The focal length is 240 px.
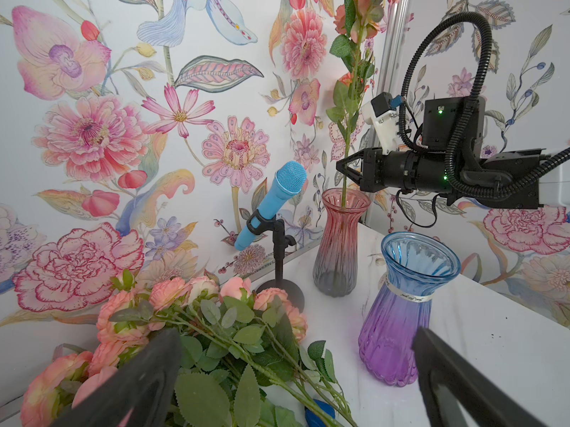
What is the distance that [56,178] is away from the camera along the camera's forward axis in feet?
1.090

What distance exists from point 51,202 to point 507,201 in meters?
0.581

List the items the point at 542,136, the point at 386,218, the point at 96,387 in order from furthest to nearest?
the point at 386,218 → the point at 542,136 → the point at 96,387

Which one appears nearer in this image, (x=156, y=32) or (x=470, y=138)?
(x=470, y=138)

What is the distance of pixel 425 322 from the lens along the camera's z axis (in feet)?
1.107

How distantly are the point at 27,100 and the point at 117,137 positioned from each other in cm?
8.8

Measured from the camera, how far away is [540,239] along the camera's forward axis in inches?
20.47

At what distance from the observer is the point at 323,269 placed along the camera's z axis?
53.1 cm

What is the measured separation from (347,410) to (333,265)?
0.238 meters

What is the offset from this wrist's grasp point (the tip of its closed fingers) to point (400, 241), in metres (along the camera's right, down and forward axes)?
(0.172, -0.009, 0.261)

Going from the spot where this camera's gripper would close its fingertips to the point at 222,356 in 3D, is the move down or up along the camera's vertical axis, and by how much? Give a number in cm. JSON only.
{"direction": "down", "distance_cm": 14.9}

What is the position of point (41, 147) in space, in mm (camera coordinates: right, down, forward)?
(-302, -77, 313)

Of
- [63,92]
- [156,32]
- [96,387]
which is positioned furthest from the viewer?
[156,32]

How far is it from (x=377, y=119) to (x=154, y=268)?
46.3 centimetres

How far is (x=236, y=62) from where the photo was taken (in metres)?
0.419

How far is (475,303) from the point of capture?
0.531m

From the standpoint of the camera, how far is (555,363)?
41.5 centimetres

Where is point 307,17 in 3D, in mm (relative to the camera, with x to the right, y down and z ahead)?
(46, -369, 471)

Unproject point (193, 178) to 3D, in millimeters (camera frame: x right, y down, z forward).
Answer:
(-165, -59, 445)

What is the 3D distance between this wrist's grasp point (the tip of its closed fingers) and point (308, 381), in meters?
0.302

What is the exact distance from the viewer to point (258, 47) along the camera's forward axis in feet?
1.420

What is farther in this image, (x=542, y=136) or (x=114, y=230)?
(x=542, y=136)

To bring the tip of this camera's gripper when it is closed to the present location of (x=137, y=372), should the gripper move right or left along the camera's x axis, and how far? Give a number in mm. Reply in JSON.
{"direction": "left", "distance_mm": 50}

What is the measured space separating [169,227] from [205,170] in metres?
0.116

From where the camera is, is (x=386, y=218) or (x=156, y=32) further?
(x=386, y=218)

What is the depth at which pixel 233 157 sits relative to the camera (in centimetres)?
47.9

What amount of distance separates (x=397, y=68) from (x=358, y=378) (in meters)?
0.730
